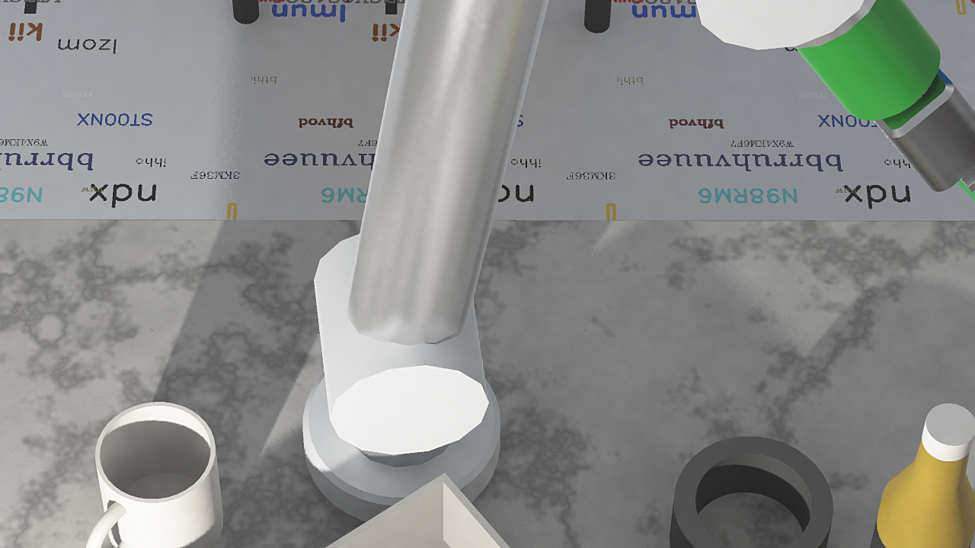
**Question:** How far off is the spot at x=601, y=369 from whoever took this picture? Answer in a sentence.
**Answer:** In camera coordinates, the spot at x=601, y=369 has a depth of 6.7 feet.

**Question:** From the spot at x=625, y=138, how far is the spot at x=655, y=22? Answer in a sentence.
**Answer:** From the spot at x=625, y=138 to the spot at x=655, y=22 it is 0.5 feet.

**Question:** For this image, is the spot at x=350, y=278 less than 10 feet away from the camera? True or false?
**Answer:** true

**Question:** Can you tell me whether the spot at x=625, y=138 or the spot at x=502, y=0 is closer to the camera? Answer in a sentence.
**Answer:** Looking at the spot at x=625, y=138 and the spot at x=502, y=0, the camera sits closer to the spot at x=502, y=0.

